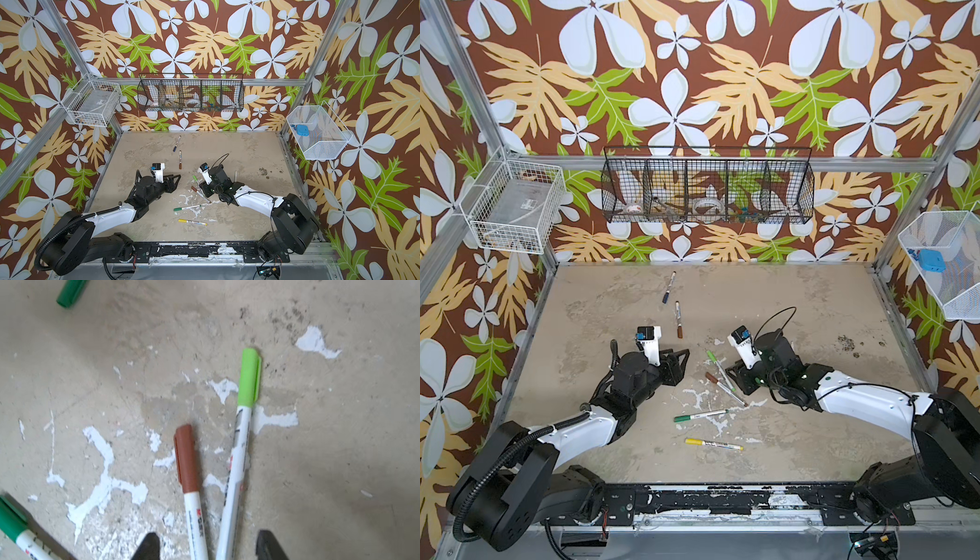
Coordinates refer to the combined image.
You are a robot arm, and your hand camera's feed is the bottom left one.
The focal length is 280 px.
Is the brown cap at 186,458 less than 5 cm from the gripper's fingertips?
nope

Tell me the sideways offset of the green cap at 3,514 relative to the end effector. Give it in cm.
14.0 cm left, approximately.

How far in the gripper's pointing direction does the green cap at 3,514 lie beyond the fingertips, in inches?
3.1 in forward.

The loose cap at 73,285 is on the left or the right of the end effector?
Pretty sure it's left.

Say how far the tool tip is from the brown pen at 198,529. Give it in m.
That's about 0.083 m.

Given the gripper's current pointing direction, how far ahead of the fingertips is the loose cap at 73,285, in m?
0.210 m forward.

